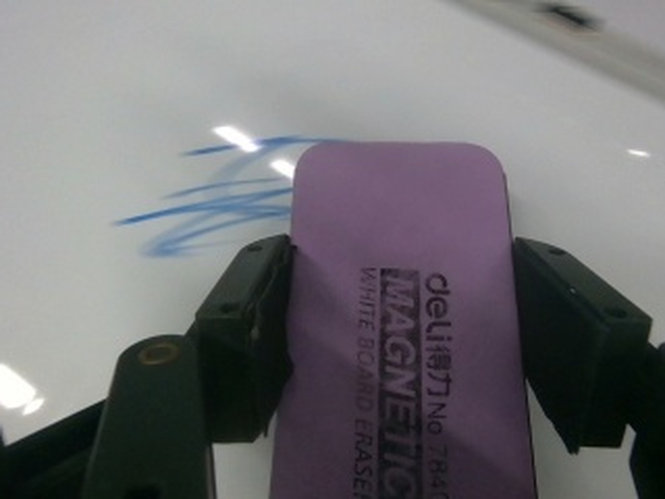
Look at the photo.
- Estimate the distance between the camera and the blue scribble at column 217, row 204.
- 138 millimetres
- At which pixel can you see a purple eraser, and how far away, in mm?
- column 404, row 312, 84 millimetres
